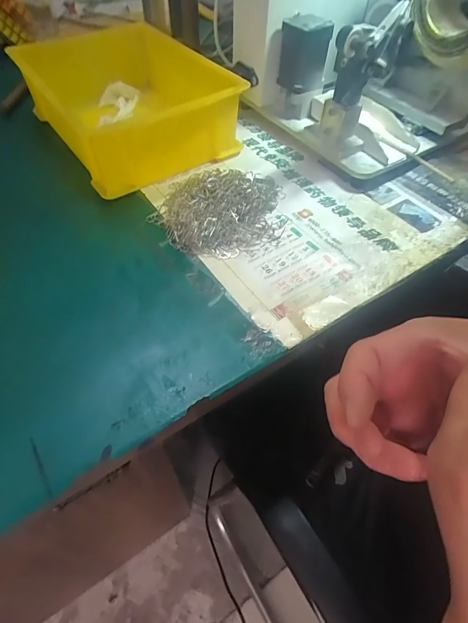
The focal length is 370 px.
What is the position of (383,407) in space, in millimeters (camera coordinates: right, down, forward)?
(89, 57, 222)

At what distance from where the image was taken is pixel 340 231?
1.152ft

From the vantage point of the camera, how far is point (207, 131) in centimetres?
37.8

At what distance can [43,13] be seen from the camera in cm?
64.0

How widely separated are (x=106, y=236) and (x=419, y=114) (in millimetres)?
363

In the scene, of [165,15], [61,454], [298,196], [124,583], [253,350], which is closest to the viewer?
[61,454]

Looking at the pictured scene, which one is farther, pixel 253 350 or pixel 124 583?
pixel 124 583

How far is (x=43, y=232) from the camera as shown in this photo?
35.1 centimetres

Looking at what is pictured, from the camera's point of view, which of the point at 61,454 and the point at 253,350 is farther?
the point at 253,350

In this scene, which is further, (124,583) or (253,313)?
(124,583)

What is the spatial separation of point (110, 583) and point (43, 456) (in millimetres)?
743

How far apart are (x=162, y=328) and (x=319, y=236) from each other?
0.560ft

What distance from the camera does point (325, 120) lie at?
38.3cm

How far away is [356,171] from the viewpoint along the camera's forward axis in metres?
0.381

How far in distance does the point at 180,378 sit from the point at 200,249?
12.6 cm

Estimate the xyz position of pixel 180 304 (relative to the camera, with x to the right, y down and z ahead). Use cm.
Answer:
(-4.3, -0.5, 29.6)

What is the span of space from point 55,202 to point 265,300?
9.50 inches

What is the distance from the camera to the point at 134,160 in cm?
36.0

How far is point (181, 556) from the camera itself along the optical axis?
0.811 meters

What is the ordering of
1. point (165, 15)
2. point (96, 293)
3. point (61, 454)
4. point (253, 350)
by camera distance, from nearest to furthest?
point (61, 454)
point (253, 350)
point (96, 293)
point (165, 15)

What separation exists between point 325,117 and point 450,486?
1.171ft

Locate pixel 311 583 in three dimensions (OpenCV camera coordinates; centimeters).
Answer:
(6.5, 22.9, 31.1)

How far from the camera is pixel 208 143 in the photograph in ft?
1.284
